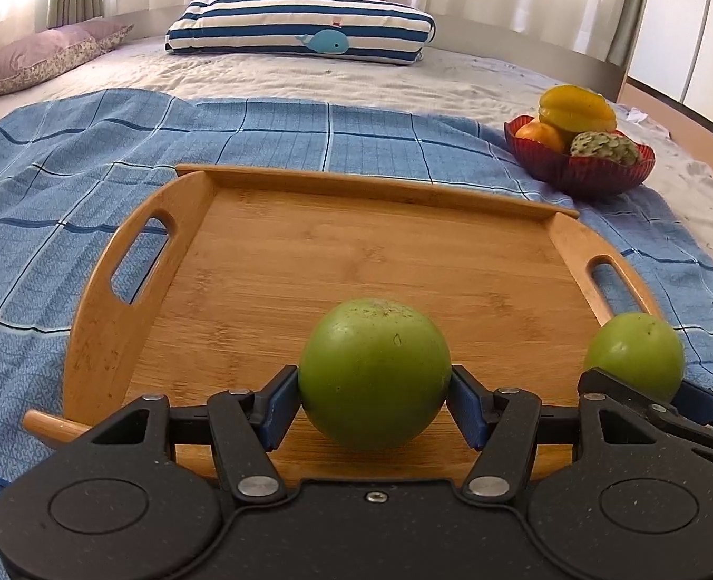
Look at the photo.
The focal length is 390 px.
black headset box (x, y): Black headset box not visible.
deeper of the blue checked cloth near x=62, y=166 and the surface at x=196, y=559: blue checked cloth near x=62, y=166
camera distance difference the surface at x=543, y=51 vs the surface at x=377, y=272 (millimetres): 1014
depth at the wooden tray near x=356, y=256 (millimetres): 272
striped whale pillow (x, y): x=299, y=23
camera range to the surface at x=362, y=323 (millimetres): 129
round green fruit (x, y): x=374, y=372
